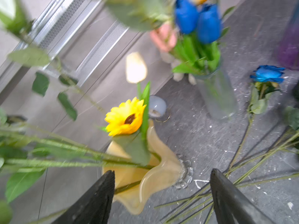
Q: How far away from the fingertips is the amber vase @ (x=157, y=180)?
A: 146 mm
